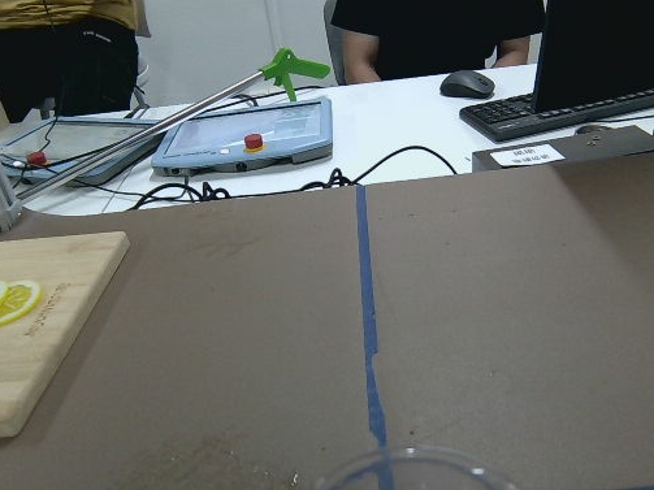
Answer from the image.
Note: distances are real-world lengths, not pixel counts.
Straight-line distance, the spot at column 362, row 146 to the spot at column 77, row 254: 54.6 centimetres.
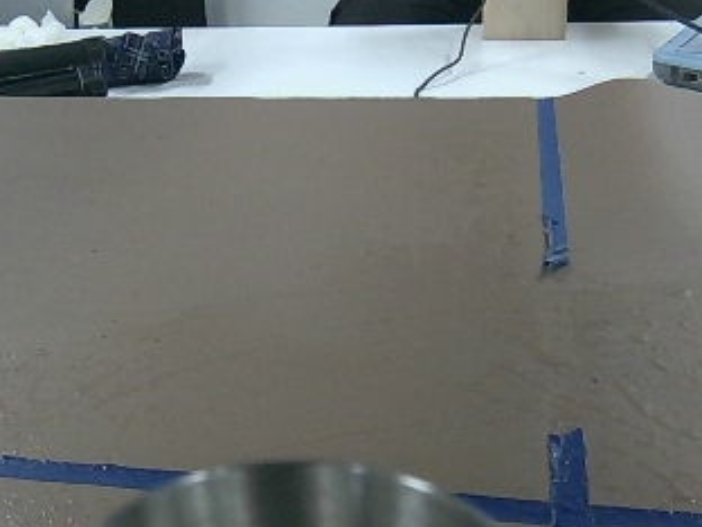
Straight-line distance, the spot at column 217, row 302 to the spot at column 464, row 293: 9.6 centimetres.
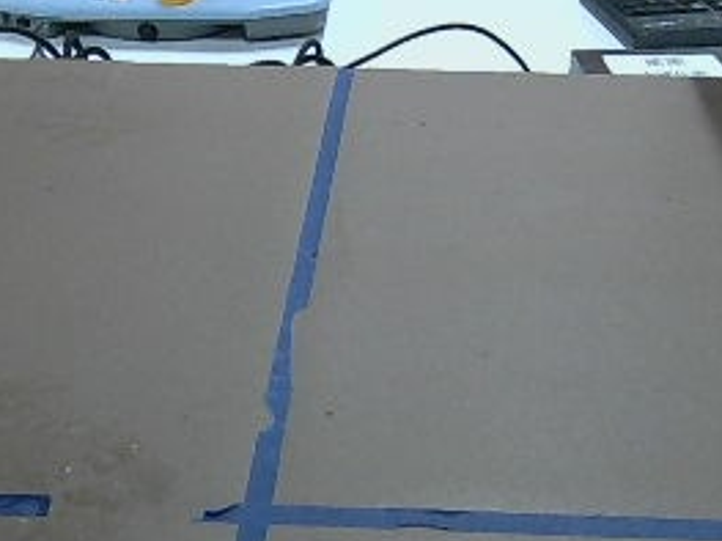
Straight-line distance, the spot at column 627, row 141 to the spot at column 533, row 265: 14.5 centimetres.
